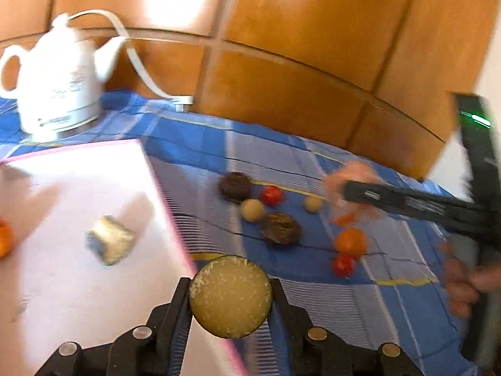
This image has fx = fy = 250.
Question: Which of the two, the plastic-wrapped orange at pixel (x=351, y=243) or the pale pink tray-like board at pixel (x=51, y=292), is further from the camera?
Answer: The plastic-wrapped orange

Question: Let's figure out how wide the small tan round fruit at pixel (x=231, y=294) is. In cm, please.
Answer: 3.5 cm

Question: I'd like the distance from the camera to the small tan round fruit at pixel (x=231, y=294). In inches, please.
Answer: 4.0 in

